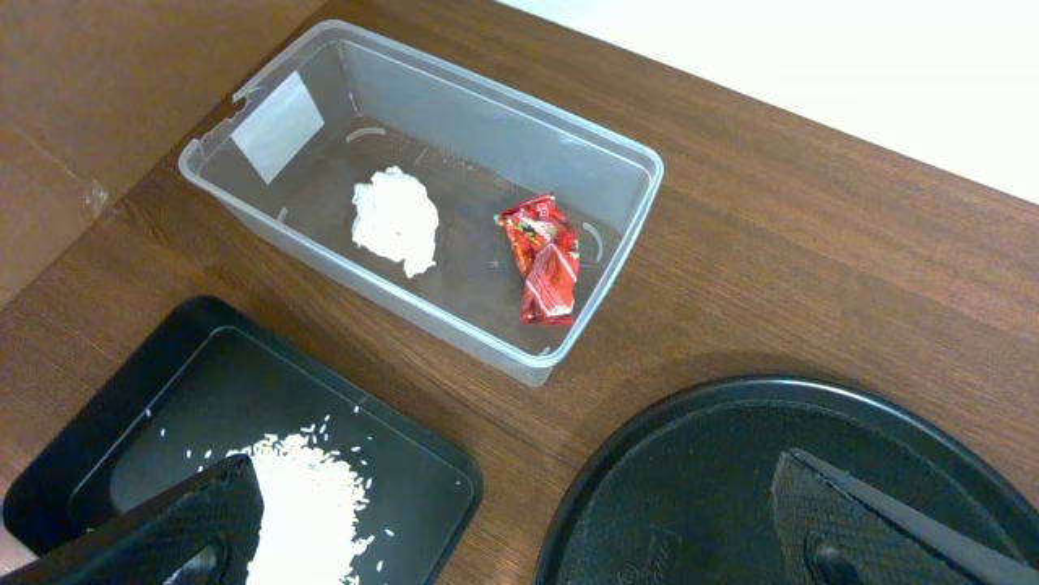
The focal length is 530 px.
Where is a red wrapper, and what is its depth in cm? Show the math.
Location: (539, 229)
Endpoints: (518, 269), (576, 253)
Span in the image = √((576 − 518)² + (269 − 253)²) = 60 px
Physical span ≈ 5.0 cm
Distance from the camera = focal length × physical span ÷ span in the image = 530 × 5.0 ÷ 60 = 44.2 cm
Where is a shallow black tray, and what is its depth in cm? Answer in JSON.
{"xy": [215, 387], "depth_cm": 40.0}
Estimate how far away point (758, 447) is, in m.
0.382
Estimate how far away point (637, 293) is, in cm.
44.3
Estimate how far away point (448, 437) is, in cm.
39.1
